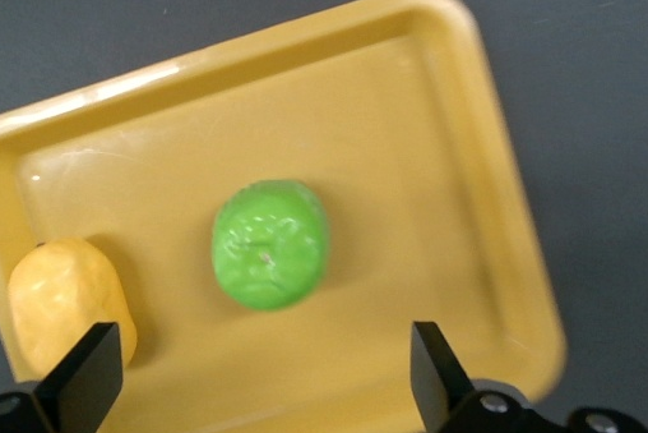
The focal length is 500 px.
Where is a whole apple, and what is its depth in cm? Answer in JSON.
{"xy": [271, 244], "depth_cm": 26.4}
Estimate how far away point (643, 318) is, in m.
0.32
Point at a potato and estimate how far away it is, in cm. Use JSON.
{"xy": [70, 299], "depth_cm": 26.7}
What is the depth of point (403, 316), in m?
0.32
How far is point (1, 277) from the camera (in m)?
0.29
